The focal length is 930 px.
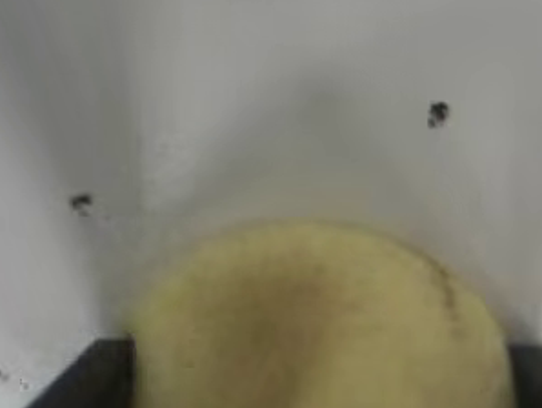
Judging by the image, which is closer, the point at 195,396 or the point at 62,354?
the point at 195,396

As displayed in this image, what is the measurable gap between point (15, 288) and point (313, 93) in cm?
4.7

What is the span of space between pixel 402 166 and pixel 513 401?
0.098 feet

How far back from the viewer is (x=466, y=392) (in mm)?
100

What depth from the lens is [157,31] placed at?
4.30 inches

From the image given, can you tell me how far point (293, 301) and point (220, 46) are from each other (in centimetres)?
3.1

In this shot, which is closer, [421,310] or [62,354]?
[421,310]

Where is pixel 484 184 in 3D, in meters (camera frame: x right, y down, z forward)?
(0.026, -0.002, 0.111)

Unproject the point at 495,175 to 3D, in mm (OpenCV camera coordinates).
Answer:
(27, -3, 111)

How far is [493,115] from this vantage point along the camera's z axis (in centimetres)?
10.8

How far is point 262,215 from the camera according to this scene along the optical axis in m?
0.116

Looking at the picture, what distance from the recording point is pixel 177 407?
0.104m

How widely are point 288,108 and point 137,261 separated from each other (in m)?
0.028

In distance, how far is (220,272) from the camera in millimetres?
110

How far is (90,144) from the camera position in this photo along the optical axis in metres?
0.115

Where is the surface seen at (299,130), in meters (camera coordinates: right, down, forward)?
(0.003, -0.009, 0.111)

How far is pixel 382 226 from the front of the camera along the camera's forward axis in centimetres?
11.4

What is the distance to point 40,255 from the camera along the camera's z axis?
12.2 centimetres

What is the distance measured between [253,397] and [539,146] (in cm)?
4.4
